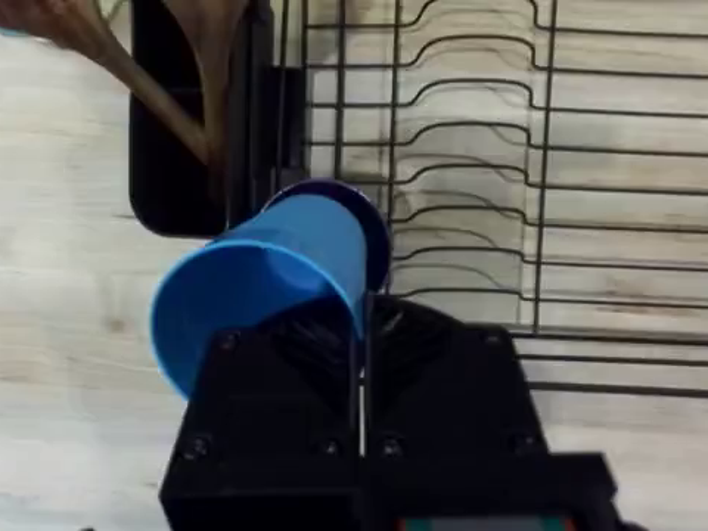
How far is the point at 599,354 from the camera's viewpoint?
1.364ft

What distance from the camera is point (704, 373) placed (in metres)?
0.42

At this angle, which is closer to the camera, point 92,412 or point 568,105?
point 568,105

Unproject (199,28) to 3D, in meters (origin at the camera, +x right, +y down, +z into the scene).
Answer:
(-0.068, -0.104, 0.236)

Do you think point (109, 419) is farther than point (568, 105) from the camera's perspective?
Yes

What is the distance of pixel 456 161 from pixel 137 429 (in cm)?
32.4

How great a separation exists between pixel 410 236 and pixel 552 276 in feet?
0.37

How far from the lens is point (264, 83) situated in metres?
0.34

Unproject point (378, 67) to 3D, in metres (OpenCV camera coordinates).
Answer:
(0.018, -0.147, 0.396)

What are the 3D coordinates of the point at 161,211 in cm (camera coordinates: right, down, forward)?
(-10.6, -3.0, 29.8)

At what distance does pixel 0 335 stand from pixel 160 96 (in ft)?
0.88

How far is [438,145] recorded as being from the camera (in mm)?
402

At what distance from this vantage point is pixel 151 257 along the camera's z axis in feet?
1.36

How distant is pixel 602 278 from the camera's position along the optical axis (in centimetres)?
40.9

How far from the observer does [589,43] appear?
393mm

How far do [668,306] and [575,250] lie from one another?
83 millimetres

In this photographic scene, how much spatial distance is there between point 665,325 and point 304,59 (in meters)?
0.34

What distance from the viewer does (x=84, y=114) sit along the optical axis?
40.4cm

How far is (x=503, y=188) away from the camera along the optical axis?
1.326 feet

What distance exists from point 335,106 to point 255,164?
0.11 m
